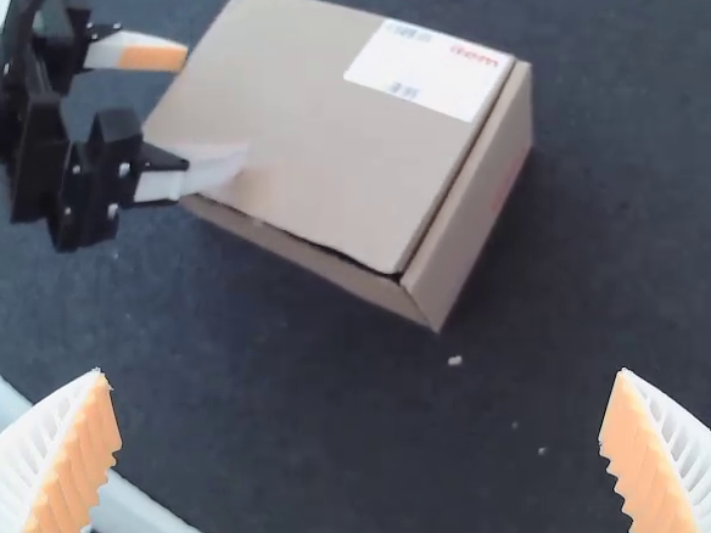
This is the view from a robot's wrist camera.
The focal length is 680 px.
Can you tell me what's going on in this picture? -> A black robotic gripper with white and orange fingertips is at a closed cardboard box on a dark surface, while another pair of ribbed fingers shows at the bottom corners.
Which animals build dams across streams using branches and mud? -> Beavers build dams across streams using branches and mud.
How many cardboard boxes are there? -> There is one cardboard box.
How far away does the surface at (21, 481) sit from the point where this was shot? -> approx. 9.7 centimeters
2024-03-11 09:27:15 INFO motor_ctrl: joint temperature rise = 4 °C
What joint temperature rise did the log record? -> The log recorded a joint temperature rise of 4 °C.
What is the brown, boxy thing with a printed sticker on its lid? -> A cardboard box
Depth estimate for the white label seen at (429, 67), please. -> approx. 30.2 centimeters
